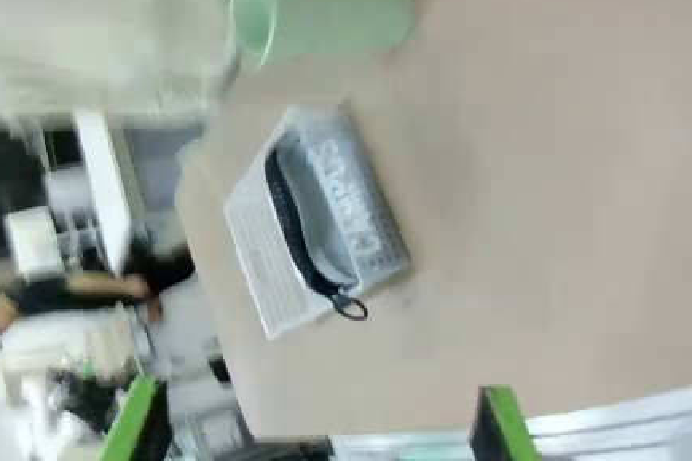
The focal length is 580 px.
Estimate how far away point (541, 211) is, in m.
0.423
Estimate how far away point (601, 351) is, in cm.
38.9
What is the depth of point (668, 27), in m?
0.301
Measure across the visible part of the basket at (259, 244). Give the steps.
Actual span ≈ 19.5 cm
Edges: (275, 126), (341, 308)
Span in pixels = √((341 - 275)² + (308 - 126)²) = 194 px
